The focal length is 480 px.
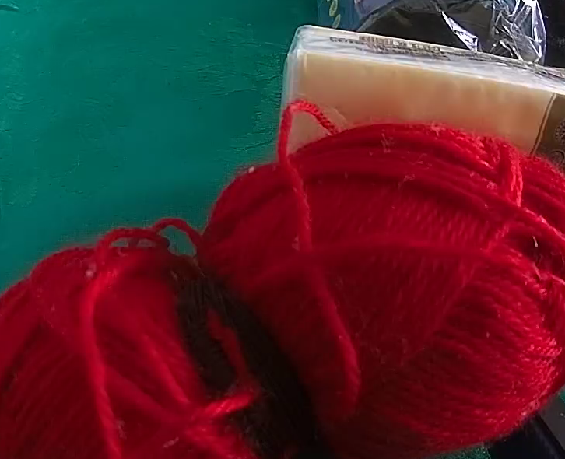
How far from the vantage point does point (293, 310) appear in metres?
0.07

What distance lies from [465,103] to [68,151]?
0.12 metres

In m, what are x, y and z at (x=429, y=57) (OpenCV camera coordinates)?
(0.030, -0.034, 0.089)

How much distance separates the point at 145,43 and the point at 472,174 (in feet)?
0.49

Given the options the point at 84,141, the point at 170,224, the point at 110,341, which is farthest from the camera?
the point at 84,141

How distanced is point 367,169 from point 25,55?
167mm

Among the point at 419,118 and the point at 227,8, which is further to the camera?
the point at 227,8

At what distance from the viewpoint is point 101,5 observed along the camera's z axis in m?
0.19

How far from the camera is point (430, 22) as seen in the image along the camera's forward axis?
4.31 inches

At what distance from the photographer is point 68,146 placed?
0.474ft

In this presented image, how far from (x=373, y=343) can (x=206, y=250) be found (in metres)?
0.03

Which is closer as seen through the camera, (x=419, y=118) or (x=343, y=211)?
(x=343, y=211)

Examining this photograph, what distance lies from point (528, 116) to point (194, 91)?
11.2 centimetres

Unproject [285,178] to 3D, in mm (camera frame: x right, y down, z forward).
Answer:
(0, -8, 74)

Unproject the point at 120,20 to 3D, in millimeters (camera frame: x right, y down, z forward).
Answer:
(-69, -89, 183)

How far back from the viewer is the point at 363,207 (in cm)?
7.0

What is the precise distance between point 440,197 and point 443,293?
0.01m

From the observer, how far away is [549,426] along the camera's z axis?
0.07 meters

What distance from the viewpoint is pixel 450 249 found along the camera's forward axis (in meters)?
0.06

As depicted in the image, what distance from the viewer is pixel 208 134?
0.15 metres

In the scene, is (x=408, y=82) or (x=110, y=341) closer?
(x=110, y=341)

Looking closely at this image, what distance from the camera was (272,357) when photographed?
0.240 feet

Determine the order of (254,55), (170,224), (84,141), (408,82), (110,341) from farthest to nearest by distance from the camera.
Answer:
(254,55)
(84,141)
(170,224)
(408,82)
(110,341)
